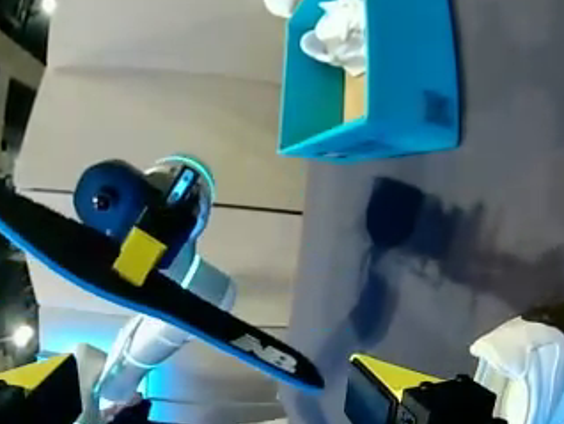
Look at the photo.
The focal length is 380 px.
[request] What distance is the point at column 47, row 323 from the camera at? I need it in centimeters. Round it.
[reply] Estimated at 180 cm.
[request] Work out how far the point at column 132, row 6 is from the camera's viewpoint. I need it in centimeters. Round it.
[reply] Somewhere near 158 cm.
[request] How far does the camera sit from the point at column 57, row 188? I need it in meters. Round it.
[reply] The depth is 1.47 m.
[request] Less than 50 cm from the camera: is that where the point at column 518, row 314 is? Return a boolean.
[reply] True
